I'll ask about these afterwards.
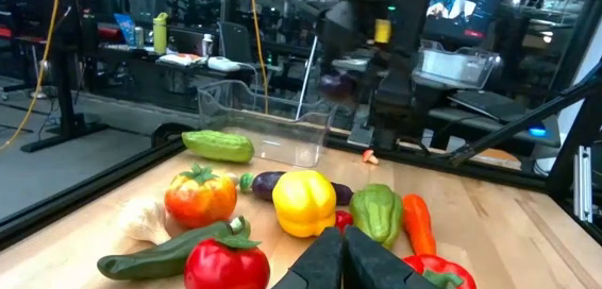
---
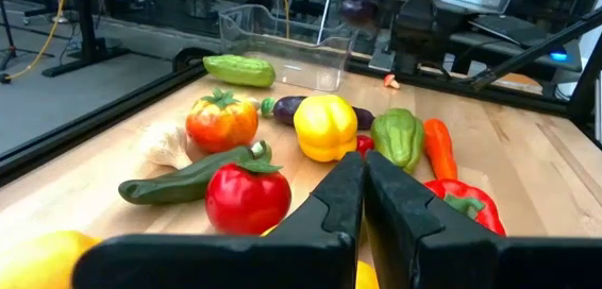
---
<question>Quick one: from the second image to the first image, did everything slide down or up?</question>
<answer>down</answer>
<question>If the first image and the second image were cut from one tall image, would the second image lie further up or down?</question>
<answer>down</answer>
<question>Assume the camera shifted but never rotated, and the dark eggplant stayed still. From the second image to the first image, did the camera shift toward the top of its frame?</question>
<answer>yes</answer>
